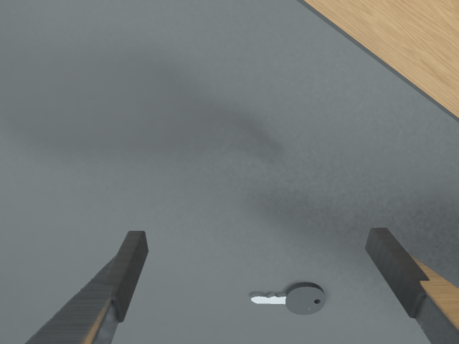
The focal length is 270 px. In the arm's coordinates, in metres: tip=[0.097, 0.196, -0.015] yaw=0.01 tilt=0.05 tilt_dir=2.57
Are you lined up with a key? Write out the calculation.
Key: pixel (296, 298)
Where the gripper would land: (251, 173)
Error right in the image ≈ 0.030 m
Error up in the image ≈ -0.086 m
Image right, in the arm's axes = (cos(yaw), sin(yaw)) = (cos(0.01), sin(0.01)) = (1.000, 0.010)
Image up, in the arm's axes = (-sin(yaw), cos(yaw)) = (-0.010, 1.000)
Move = error right × image right + error up × image up = 0.030 × (1.000, 0.010) + (-0.086) × (-0.010, 1.000) = (0.031, -0.086) m
Target = tip + move = (0.097, 0.196) + (0.031, -0.086) = (0.128, 0.110) m
Length of the move = √(0.031² + (-0.086)²) = 0.091 m
Lined up (within 0.02 m)? 0.091 ≥ 0.02, so no
